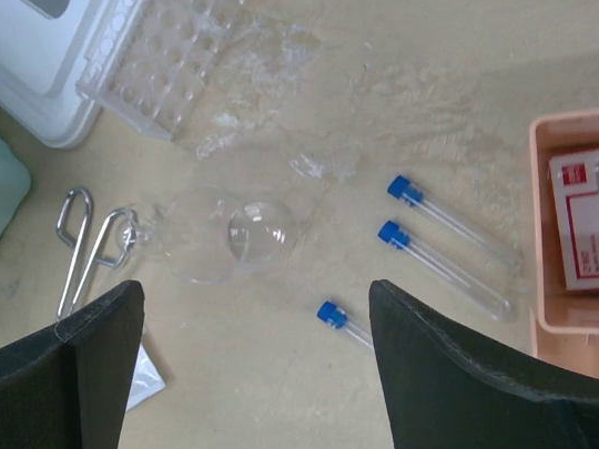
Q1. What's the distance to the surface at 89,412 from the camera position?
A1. Roughly 98 millimetres.

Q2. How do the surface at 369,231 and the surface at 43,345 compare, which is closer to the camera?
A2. The surface at 43,345.

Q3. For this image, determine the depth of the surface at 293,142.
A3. Roughly 326 millimetres.

